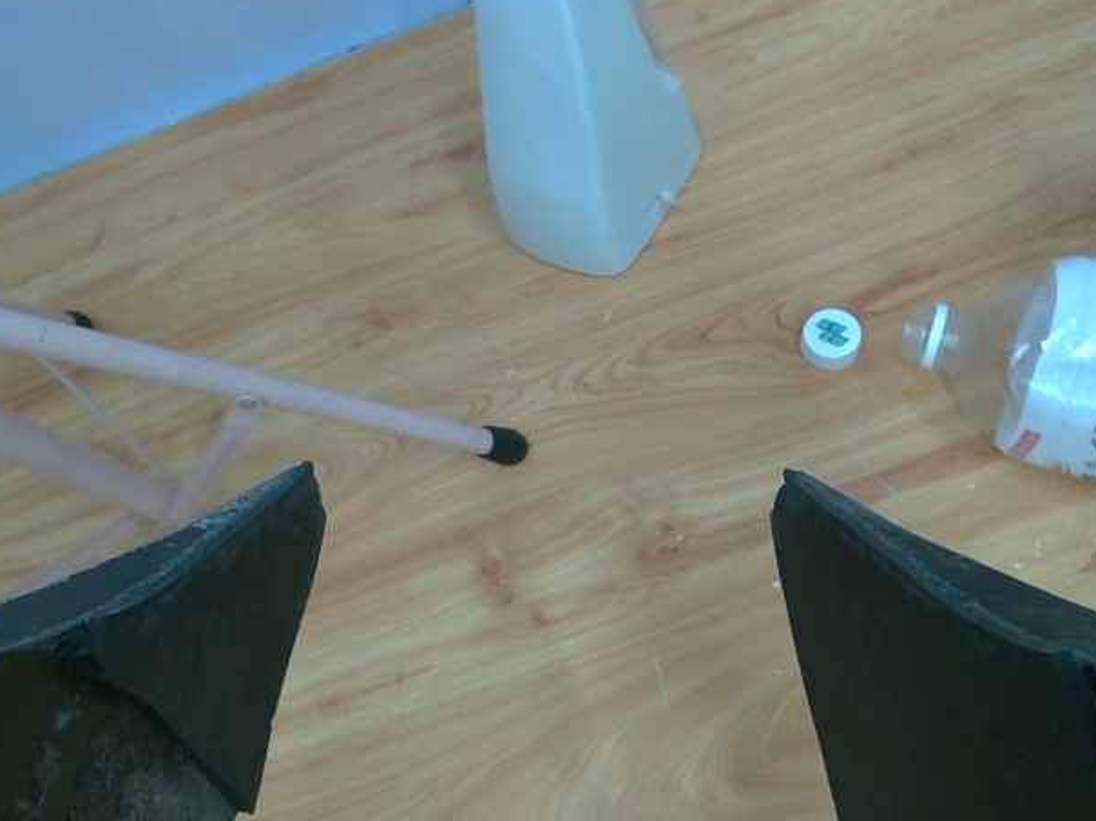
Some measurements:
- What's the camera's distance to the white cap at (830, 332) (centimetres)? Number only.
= 40.9
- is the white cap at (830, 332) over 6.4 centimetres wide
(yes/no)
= No.
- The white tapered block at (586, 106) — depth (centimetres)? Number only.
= 36.5
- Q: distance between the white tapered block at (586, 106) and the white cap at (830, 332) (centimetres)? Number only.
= 17.1
